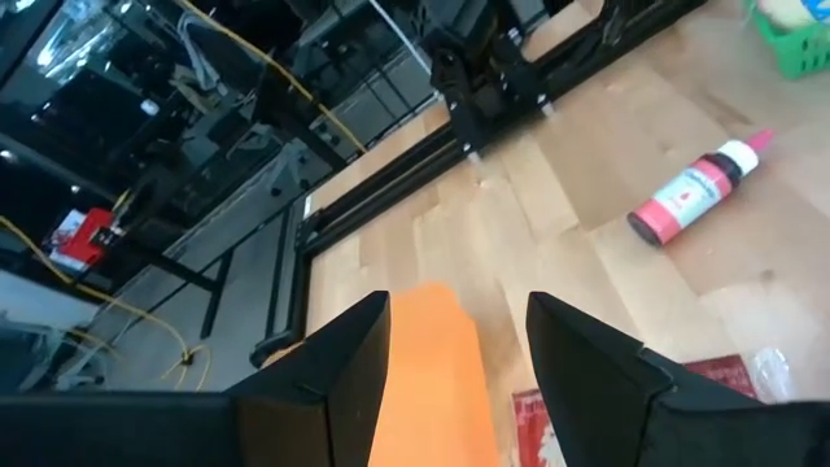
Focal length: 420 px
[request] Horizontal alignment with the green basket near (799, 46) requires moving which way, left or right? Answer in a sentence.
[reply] The answer is right.
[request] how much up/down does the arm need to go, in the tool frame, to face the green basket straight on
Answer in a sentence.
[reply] That's 8.5 centimetres up, gripper frame.
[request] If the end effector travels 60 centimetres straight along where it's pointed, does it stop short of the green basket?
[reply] No
